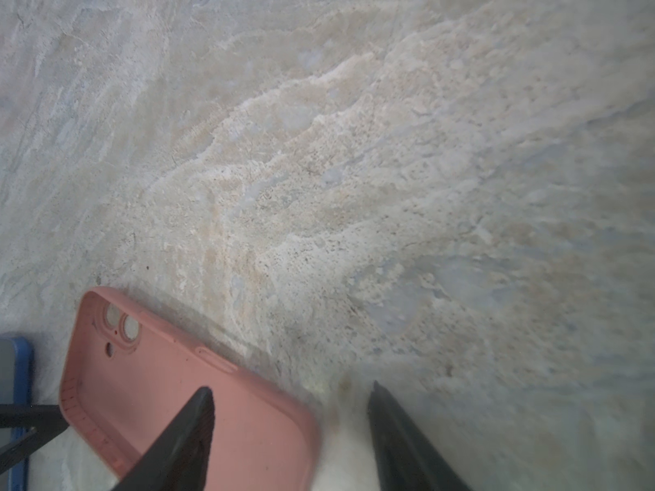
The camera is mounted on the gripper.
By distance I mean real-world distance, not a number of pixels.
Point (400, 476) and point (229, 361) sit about 7.9 centimetres from each other.
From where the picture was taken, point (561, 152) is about 9.5 centimetres away.
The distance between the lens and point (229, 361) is 12.1 centimetres.
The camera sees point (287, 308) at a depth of 11.6 centimetres.
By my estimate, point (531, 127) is 9.8 centimetres from the camera.
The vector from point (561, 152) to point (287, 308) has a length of 10.5 centimetres.
